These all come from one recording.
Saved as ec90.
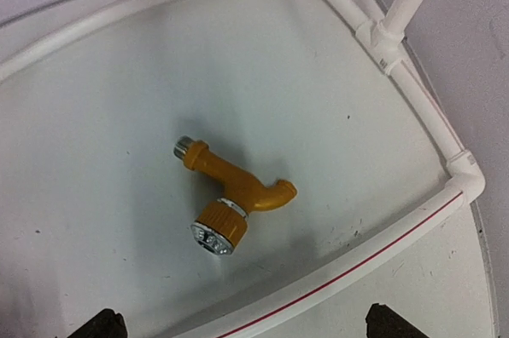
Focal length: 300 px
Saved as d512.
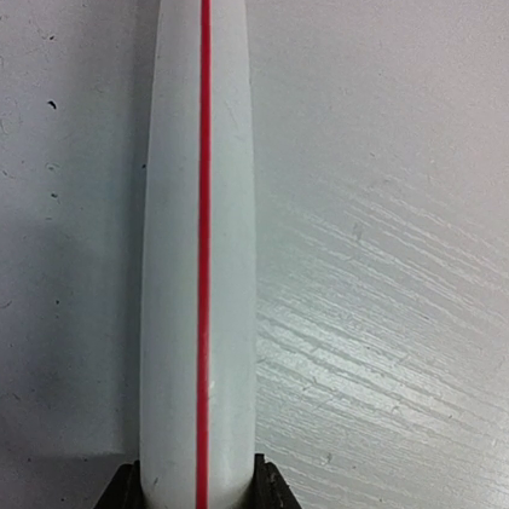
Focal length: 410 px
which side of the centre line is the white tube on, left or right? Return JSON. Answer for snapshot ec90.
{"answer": "right"}
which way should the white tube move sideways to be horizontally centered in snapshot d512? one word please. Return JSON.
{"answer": "right"}
